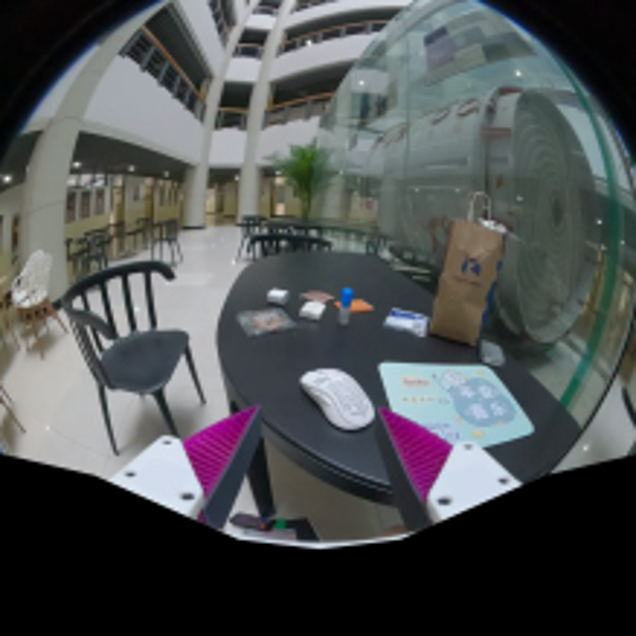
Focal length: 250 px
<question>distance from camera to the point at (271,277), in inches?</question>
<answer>34.2 inches or so.</answer>
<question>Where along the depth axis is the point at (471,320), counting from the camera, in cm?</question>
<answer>Close to 46.4 centimeters.</answer>
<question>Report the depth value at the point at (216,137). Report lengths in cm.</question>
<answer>Its depth is about 563.8 centimeters.</answer>
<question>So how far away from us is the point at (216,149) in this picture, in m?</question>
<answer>Its depth is about 5.805 meters.</answer>
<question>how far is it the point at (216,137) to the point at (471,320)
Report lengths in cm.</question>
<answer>Just about 815.6 centimeters.</answer>
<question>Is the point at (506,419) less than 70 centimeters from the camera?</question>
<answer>Yep</answer>
